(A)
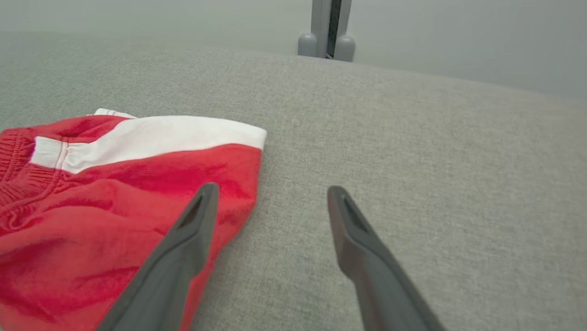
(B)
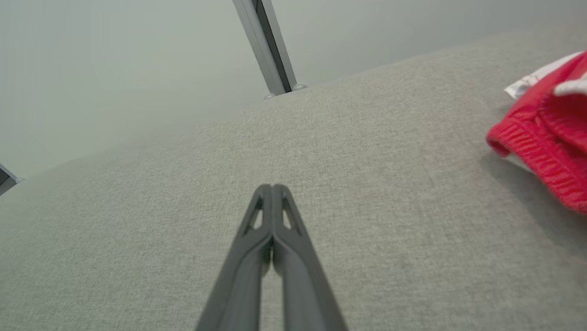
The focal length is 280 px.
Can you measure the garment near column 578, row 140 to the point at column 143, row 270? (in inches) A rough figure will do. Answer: 11 in
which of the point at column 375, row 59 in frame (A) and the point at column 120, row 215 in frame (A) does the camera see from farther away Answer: The point at column 375, row 59 in frame (A)
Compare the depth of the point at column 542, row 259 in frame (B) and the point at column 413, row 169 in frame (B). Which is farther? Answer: The point at column 413, row 169 in frame (B)
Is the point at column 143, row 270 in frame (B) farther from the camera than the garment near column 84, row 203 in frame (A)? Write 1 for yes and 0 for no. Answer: 1
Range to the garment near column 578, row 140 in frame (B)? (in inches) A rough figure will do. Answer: 5 in
